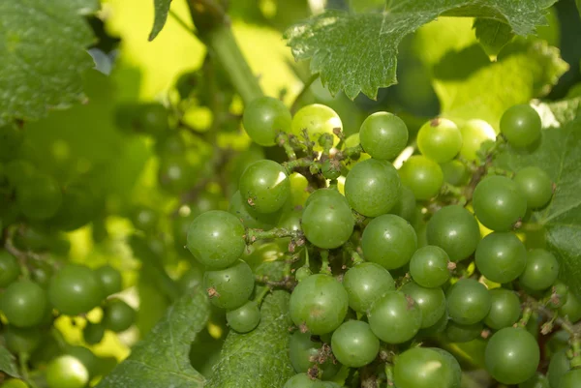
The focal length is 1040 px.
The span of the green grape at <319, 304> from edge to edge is 1.3 cm.
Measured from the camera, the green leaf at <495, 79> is 32.8 cm away.
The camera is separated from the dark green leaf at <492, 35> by 27.3 cm.
